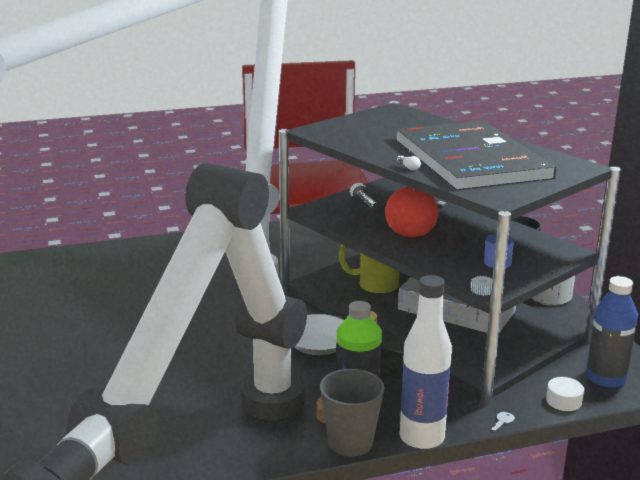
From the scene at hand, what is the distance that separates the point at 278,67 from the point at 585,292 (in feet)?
7.82

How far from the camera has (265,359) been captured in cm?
122.3

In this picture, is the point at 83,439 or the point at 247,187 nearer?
the point at 83,439

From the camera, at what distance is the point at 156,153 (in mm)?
4979

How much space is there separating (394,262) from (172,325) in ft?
1.46

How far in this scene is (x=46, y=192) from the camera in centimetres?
445.2

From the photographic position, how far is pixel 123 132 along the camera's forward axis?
5.31 metres

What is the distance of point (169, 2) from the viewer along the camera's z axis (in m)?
1.31

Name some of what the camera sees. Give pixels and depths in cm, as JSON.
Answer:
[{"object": "cylinder", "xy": [564, 394], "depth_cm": 126.3}]

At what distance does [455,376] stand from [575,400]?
0.17 meters

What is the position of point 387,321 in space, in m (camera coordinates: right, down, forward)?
(0.108, 0.131, 1.467)

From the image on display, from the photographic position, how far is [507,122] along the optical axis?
18.148 feet

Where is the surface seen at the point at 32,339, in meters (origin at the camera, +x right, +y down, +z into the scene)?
(-0.452, 0.156, 1.435)

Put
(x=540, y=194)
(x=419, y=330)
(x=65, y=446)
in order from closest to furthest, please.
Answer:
(x=65, y=446) < (x=419, y=330) < (x=540, y=194)

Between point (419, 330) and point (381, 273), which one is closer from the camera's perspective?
point (419, 330)

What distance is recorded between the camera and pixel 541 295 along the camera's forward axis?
153.9cm

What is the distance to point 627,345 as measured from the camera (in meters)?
1.30

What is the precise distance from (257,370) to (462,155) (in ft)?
1.39
